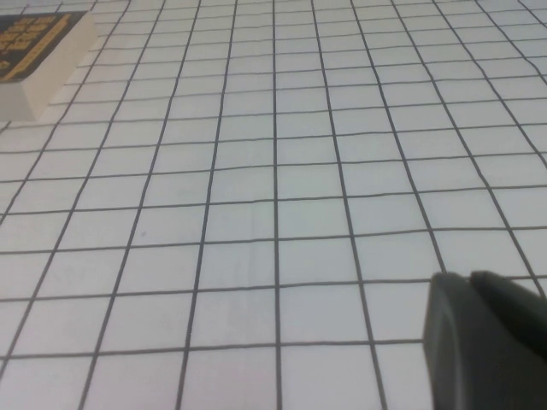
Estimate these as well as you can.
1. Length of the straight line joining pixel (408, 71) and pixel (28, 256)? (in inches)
Approx. 13.9 in.
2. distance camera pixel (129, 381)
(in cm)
Approx. 25.7 cm.
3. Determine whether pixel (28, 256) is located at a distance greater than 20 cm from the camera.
Yep.
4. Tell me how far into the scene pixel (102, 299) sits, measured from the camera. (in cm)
Approx. 29.9 cm.
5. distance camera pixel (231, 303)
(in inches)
Approx. 11.3 in.
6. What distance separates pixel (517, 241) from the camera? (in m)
Approx. 0.306 m.
